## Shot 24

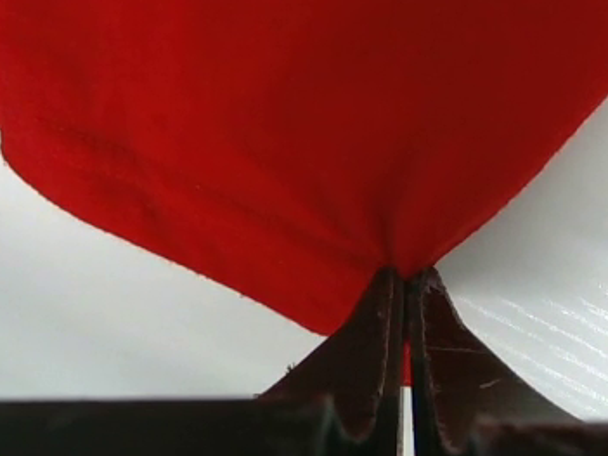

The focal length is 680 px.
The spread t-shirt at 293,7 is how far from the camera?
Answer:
About 121 mm.
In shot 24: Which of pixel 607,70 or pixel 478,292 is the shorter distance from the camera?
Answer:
Pixel 607,70.
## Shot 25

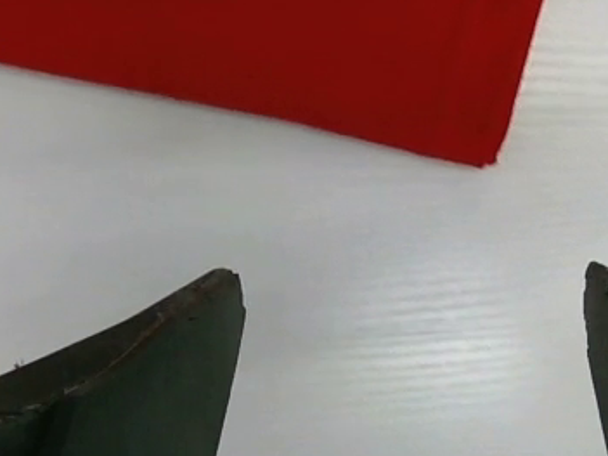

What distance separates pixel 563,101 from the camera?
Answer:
About 205 mm.
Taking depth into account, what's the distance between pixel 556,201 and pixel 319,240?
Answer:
About 80 mm.
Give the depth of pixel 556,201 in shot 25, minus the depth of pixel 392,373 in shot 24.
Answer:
126 mm.
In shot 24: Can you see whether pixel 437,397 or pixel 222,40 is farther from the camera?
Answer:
Pixel 222,40.
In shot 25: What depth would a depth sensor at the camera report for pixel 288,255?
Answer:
About 228 mm.
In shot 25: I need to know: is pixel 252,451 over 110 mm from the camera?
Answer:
Yes.
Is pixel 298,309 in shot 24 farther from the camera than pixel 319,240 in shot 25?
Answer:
No.
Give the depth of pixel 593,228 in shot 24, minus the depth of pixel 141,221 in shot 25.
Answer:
-106 mm.
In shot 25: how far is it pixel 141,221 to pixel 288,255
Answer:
About 48 mm.
